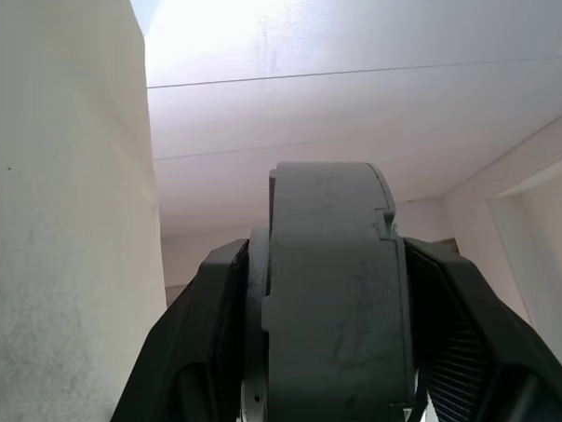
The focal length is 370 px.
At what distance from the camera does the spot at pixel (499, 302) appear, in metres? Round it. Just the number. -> 0.07
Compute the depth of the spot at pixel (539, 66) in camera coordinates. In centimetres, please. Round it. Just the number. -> 84
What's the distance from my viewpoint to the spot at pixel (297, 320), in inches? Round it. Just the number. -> 3
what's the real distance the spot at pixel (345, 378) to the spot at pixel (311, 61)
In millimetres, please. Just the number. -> 766
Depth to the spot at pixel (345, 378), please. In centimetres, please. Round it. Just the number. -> 7
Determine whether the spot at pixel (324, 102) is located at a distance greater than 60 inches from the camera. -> nope
